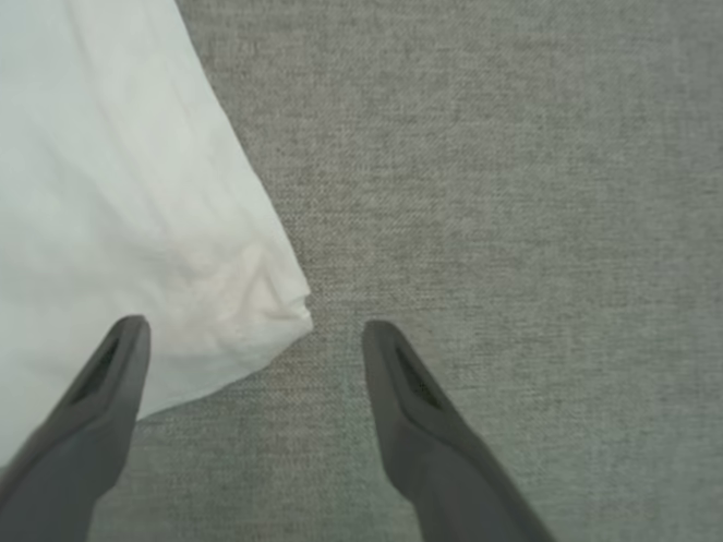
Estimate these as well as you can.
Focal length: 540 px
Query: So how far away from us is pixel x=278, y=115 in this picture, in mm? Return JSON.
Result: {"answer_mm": 121}
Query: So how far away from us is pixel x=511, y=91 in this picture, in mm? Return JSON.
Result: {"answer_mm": 138}
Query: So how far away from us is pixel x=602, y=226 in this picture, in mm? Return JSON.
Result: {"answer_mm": 143}
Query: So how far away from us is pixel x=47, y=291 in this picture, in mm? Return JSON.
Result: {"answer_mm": 103}
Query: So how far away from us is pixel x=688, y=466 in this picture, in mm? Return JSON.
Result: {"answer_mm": 148}
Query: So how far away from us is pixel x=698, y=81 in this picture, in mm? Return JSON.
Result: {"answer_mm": 155}
